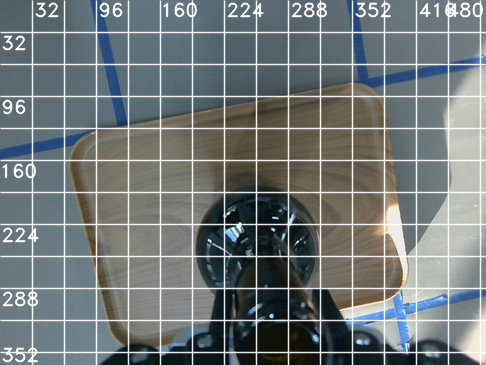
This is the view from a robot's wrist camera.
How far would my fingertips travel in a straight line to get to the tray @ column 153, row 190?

roughly 0.223m

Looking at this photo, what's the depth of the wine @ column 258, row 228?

roughly 0.195m

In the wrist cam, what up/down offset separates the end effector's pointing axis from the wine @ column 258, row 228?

up 0.029m

